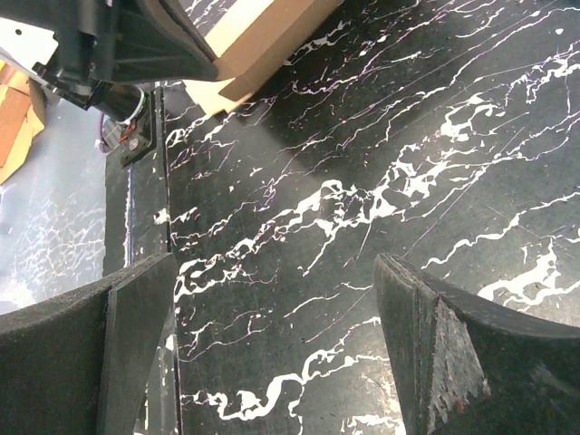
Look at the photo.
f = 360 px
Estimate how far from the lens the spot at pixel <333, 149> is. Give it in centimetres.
Approximately 34.0 centimetres.
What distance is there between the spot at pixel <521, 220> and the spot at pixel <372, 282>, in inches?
Approximately 4.4 inches.
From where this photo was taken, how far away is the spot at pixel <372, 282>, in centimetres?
Approximately 27.7 centimetres.
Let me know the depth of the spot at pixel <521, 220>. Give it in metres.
Approximately 0.237 metres.
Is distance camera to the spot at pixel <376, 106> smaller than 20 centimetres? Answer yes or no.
No.
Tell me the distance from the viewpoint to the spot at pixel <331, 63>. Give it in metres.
Approximately 0.380 metres.
